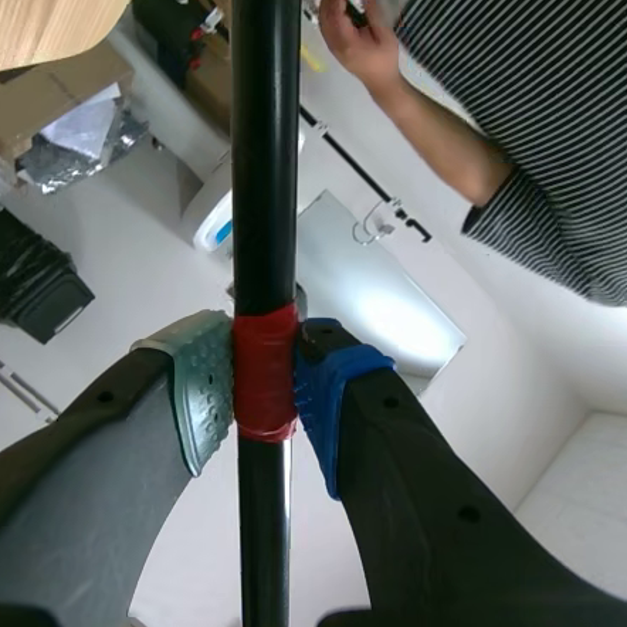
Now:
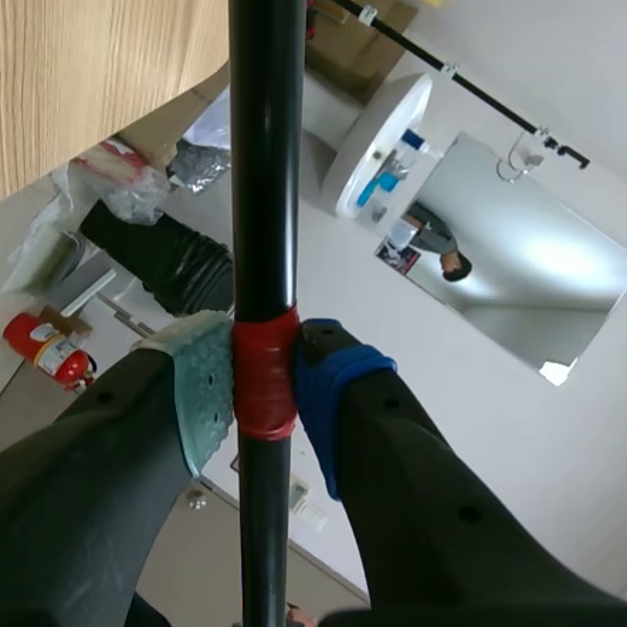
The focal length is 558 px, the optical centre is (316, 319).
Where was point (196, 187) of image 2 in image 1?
[46, 188]
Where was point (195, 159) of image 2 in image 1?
[50, 158]
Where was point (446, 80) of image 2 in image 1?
[317, 137]
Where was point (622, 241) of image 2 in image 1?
[450, 316]
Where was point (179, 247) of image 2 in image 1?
[15, 247]
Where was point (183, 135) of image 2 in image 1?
[42, 130]
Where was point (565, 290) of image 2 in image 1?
[398, 352]
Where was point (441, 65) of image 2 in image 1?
[314, 123]
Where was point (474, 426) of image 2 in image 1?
[299, 473]
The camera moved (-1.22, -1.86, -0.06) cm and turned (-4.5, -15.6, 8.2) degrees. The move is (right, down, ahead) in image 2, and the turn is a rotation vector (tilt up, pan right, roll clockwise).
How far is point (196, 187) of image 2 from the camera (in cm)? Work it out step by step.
In image 1: (46, 188)
Lens distortion: small
With the camera's turn undone = (46, 188) rotated by (4.5, 15.6, -8.2) degrees = (195, 182)
Disparity in y = 182 − 187 = -5 px, too small to triangulate
Depth by eye ≈ 190.4 cm
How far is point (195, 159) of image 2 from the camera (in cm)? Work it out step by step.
In image 1: (50, 158)
Lens distortion: small
With the camera's turn undone = (50, 158) rotated by (4.5, 15.6, -8.2) degrees = (193, 153)
Disparity in y = 153 − 159 = -6 px, too small to triangulate
Depth by eye ≈ 188.2 cm
